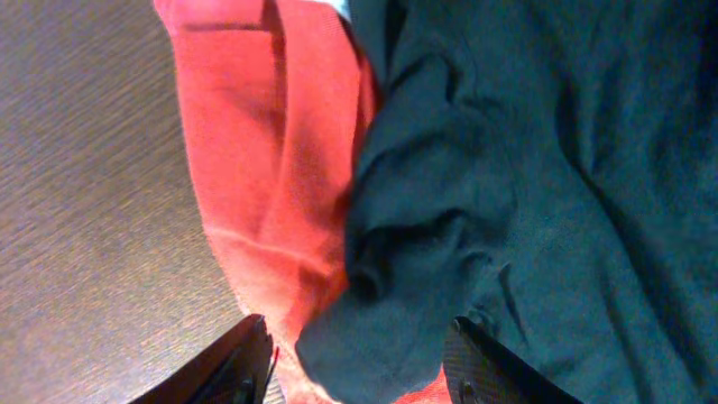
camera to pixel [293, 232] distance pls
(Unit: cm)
13.5 cm.
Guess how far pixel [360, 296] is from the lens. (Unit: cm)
12.5 cm.
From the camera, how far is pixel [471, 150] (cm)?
12.6 cm.
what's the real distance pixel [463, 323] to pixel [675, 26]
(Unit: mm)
136 mm.
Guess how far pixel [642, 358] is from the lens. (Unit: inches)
5.7 in.
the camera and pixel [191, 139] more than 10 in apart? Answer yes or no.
No.
